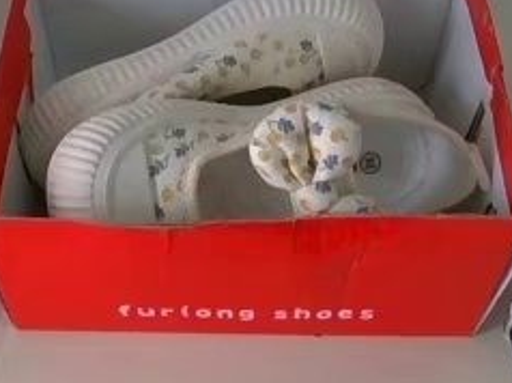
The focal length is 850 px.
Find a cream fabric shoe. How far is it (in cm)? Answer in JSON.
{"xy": [295, 35], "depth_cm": 32.7}
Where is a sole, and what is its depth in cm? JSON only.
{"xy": [338, 7], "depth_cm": 33.0}
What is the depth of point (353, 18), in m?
0.329
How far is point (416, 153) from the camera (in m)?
0.303
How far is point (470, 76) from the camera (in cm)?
32.7
